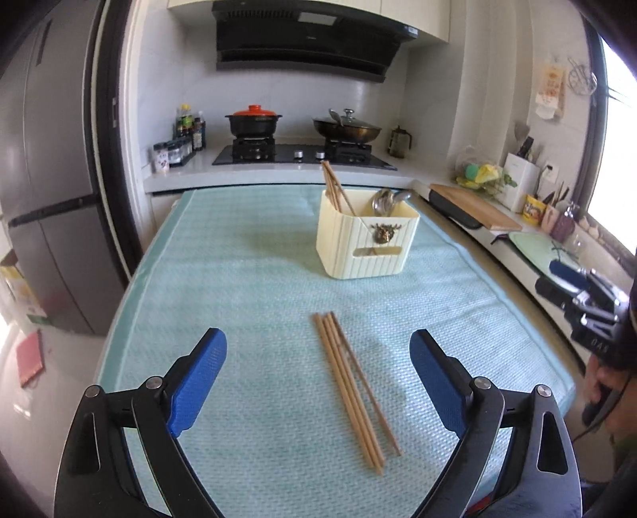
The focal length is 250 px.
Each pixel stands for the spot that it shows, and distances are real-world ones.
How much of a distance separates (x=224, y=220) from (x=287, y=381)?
1.432 feet

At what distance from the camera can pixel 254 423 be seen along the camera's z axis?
221mm

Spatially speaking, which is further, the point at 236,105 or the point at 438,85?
the point at 236,105

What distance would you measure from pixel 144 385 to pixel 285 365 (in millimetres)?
242

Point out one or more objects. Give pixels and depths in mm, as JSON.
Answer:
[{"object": "wok", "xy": [346, 130], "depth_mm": 894}, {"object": "cutting board", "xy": [476, 205], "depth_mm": 667}, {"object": "red-lidded pot", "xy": [254, 122], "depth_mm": 846}, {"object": "teal table mat", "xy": [239, 287], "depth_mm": 394}, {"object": "cream utensil holder", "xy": [368, 243], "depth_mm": 399}]

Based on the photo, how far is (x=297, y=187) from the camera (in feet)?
2.55

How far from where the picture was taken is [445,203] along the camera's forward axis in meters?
0.72

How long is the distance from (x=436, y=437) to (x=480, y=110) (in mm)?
1288

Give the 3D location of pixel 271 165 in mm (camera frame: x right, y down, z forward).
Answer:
(-159, -346, 810)

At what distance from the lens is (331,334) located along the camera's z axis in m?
0.33

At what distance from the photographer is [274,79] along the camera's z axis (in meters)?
1.00

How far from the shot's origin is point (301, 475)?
17.7cm

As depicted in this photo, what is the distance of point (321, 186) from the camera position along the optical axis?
0.81 m

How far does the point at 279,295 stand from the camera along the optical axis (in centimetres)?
39.1

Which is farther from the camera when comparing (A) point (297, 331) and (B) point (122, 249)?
(B) point (122, 249)

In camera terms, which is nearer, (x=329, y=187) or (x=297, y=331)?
(x=297, y=331)

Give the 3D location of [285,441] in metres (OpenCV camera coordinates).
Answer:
(-0.033, 0.186, 0.208)

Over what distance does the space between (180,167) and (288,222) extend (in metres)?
0.54
